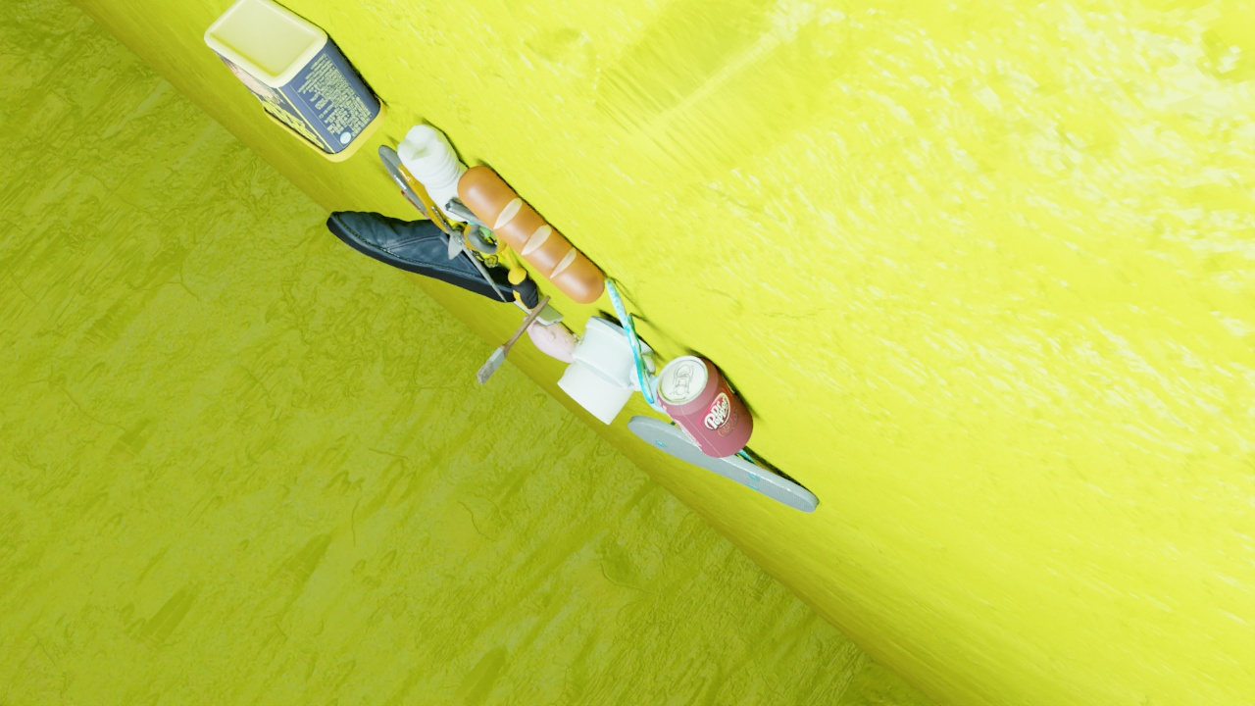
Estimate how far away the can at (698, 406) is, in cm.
87.2
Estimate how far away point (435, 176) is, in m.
0.820
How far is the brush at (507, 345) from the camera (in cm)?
116.5
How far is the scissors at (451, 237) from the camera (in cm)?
99.1
